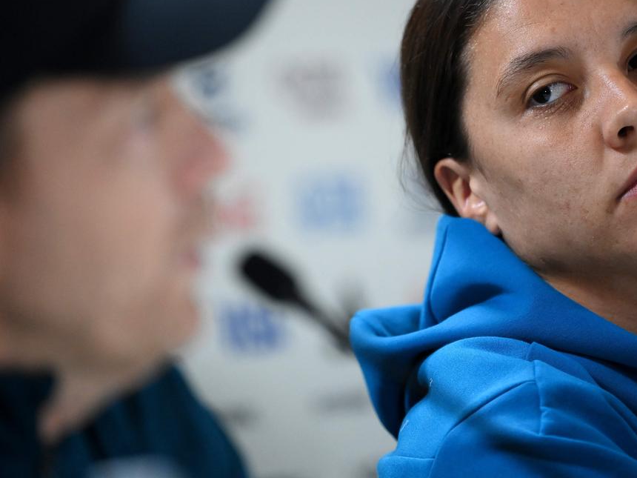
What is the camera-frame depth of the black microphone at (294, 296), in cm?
218.8
